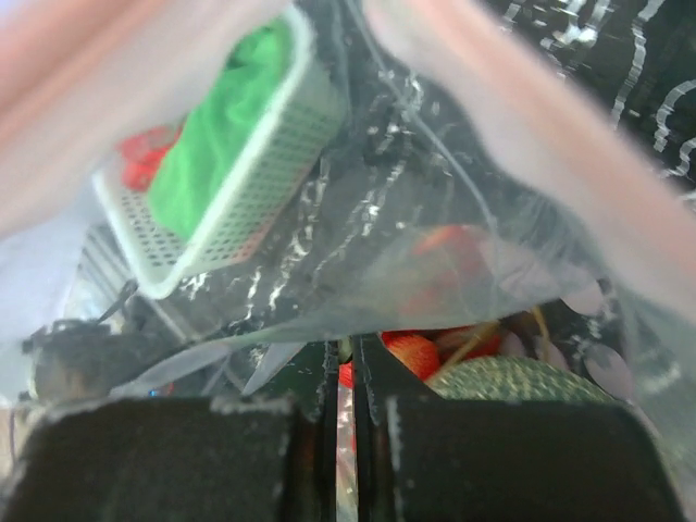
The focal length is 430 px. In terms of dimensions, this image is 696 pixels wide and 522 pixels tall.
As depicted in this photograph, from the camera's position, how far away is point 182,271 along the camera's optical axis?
0.343 m

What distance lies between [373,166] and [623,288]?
0.681ft

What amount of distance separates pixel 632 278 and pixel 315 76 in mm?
249

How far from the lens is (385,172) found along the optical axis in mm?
356

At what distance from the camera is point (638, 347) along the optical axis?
9.53 inches

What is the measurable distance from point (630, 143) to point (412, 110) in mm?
159

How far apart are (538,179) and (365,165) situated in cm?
14.6

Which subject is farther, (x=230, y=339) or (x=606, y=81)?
(x=230, y=339)

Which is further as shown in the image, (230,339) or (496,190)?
(230,339)

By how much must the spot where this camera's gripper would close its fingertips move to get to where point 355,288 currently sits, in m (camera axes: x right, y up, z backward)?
(0.004, 0.000, -0.213)

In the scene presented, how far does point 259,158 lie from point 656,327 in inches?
10.73

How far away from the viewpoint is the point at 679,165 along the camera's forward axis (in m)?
0.237

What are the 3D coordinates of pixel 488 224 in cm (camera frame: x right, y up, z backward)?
(9.6, 2.9, -29.9)

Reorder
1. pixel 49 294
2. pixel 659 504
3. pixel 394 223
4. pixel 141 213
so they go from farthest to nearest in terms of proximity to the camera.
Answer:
pixel 49 294
pixel 141 213
pixel 394 223
pixel 659 504

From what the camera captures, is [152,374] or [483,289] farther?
[152,374]

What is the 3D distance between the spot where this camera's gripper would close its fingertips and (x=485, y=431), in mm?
117

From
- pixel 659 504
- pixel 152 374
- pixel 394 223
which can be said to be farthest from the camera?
pixel 152 374

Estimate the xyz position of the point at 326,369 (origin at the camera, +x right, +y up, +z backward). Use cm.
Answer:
(-0.6, -2.3, -9.3)

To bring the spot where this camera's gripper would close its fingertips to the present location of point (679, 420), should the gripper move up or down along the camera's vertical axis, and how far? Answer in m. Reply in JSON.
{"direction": "down", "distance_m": 0.064}

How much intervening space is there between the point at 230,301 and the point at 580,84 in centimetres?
37.6

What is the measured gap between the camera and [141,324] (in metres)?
0.557

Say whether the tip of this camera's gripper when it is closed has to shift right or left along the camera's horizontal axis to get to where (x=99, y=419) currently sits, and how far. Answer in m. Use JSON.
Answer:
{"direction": "left", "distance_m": 0.018}

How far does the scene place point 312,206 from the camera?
40.3 centimetres

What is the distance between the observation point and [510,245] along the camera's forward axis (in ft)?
0.943

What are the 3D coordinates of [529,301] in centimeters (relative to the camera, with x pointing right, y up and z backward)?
(11.5, -2.4, -27.7)

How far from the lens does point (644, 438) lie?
0.033 meters

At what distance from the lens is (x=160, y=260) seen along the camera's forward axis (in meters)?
0.400
